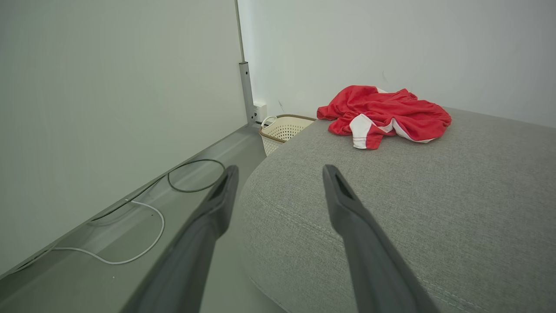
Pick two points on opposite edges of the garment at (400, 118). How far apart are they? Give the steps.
Real size ≈ 24.6 cm
Endpoints: (317, 115), (450, 121)
Apparent size = √((450 - 317)² + (121 - 115)²) = 133 px
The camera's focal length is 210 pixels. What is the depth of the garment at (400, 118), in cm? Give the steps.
Distance from the camera = focal length · real size / apparent size = 210 · 24.6 / 133 = 38.8 cm
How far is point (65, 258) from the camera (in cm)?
59.6
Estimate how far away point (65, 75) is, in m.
0.487
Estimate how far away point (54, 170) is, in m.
0.517
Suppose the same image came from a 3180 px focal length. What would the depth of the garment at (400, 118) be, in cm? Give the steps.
Distance from the camera = focal length · real size / apparent size = 3180 · 24.6 / 133 = 588.2 cm
